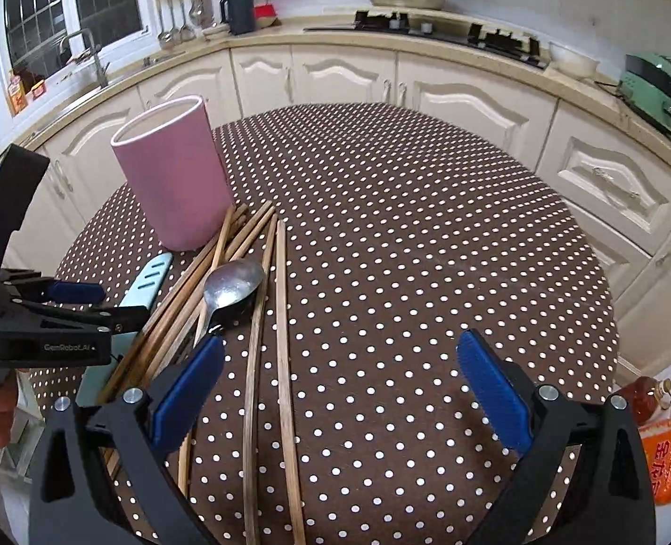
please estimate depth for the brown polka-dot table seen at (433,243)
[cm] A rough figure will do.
It's about 22 cm away.

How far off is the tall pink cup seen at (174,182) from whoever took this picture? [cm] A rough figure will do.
It's about 18 cm away.

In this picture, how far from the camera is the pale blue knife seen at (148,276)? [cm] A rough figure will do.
I'd estimate 21 cm.

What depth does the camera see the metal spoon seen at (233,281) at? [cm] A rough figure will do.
18 cm from the camera.

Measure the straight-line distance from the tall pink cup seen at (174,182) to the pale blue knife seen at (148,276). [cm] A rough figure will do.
Approximately 8 cm.

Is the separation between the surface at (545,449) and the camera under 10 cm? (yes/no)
yes

